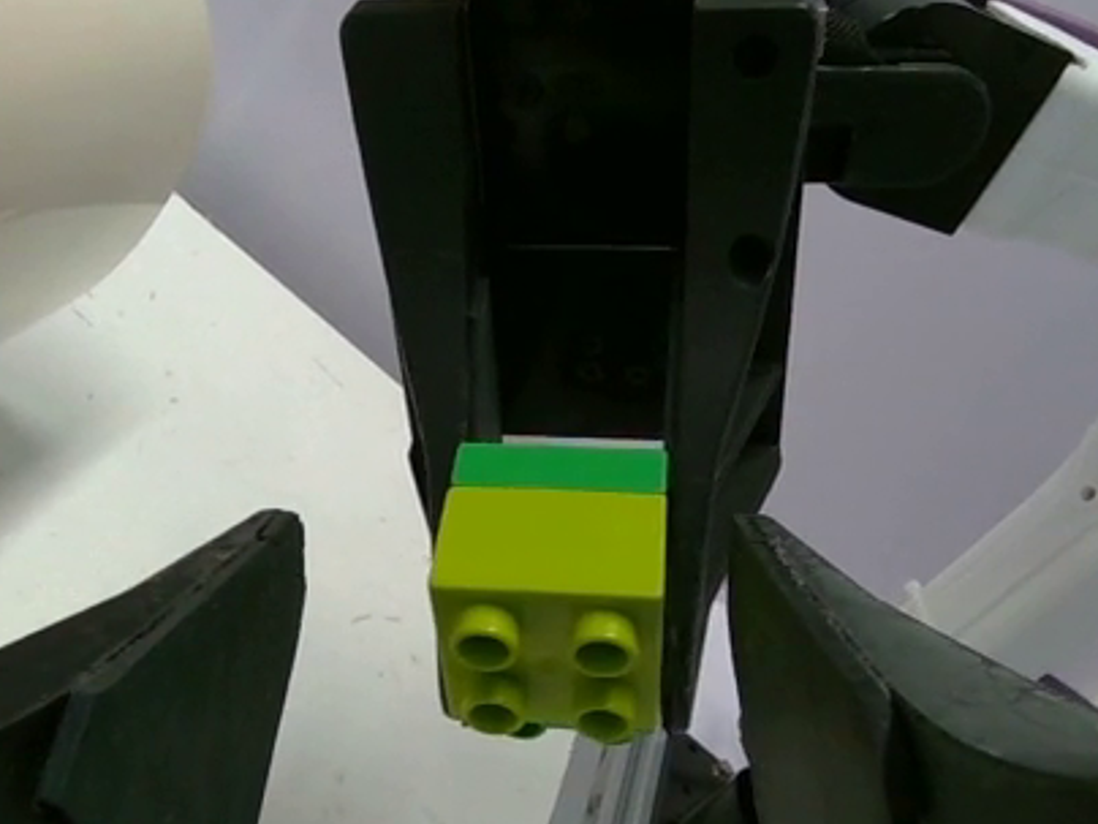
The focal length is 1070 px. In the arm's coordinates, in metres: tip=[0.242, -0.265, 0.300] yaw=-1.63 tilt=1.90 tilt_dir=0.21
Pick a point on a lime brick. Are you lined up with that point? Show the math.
Lime brick: at (547, 583)
Where the gripper would land if lowered vertically: (509, 535)
Error right in the image: about 0.006 m
Error up in the image: about -0.008 m
Image right, in the arm's axes = (cos(yaw), sin(yaw)) = (cos(-1.63), sin(-1.63)) = (-0.059, -0.998)
Image up, in the arm's axes = (-sin(yaw), cos(yaw)) = (0.998, -0.059)
Move = error right * image right + error up * image up = 0.006 * (-0.059, -0.998) + (-0.008) * (0.998, -0.059) = (-0.008, -0.006) m
Goal = tip + move = (0.242, -0.265) + (-0.008, -0.006) = (0.234, -0.271) m
Distance to move = sqrt((-0.008)^2 + (-0.006)^2) = 0.010 m
Lined up (within 0.02 m)? 0.010 < 0.02, so yes
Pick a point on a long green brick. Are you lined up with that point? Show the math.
Long green brick: at (517, 466)
Where the gripper would land if lowered vertically: (509, 535)
Error right in the image: about -0.001 m
Error up in the image: about 0.014 m
Image right, in the arm's axes = (cos(yaw), sin(yaw)) = (cos(-1.63), sin(-1.63)) = (-0.059, -0.998)
Image up, in the arm's axes = (-sin(yaw), cos(yaw)) = (0.998, -0.059)
Move = error right * image right + error up * image up = -0.001 * (-0.059, -0.998) + 0.014 * (0.998, -0.059) = (0.014, 0.000) m
Goal = tip + move = (0.242, -0.265) + (0.014, 0.000) = (0.256, -0.265) m
Distance to move = sqrt(0.014^2 + 0.000^2) = 0.014 m
Lined up (within 0.02 m)? 0.014 < 0.02, so yes
